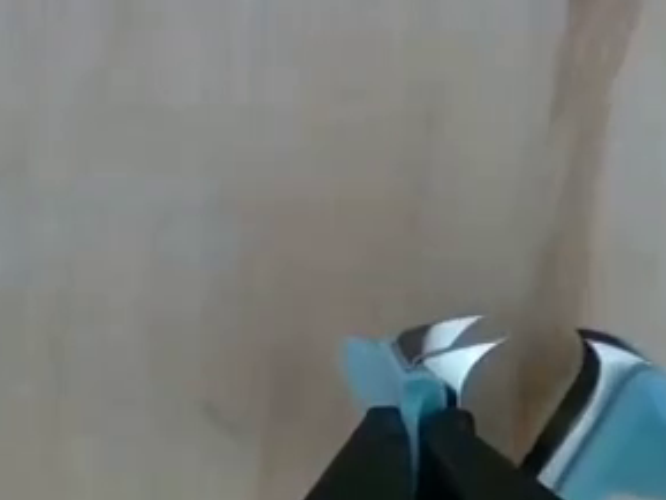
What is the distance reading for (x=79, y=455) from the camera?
5.14 inches

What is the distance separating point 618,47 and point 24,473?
13.1 centimetres

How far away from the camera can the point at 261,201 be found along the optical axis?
132 mm

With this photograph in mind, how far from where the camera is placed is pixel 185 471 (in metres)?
0.132

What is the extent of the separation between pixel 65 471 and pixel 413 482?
7.4cm

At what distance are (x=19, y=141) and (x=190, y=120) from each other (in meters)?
0.029

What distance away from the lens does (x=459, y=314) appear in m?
0.136

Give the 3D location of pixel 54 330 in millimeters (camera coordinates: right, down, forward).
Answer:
(-49, 14, 130)

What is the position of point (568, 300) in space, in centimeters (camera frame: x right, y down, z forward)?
(4.4, 1.0, 13.8)

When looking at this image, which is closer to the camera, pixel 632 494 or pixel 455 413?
pixel 455 413

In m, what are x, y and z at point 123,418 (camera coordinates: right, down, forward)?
(-0.037, 0.030, 0.131)

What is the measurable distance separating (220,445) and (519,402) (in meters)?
0.056

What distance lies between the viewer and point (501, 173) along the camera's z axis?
0.446ft

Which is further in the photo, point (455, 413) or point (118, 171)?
point (118, 171)

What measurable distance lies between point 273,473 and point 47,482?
0.132ft

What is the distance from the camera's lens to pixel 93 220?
130 mm

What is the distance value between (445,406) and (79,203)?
0.232ft

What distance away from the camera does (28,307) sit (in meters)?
0.129

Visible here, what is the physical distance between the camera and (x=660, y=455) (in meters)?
0.135

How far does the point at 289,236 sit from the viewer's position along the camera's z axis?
133 millimetres

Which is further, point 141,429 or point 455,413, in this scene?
point 141,429
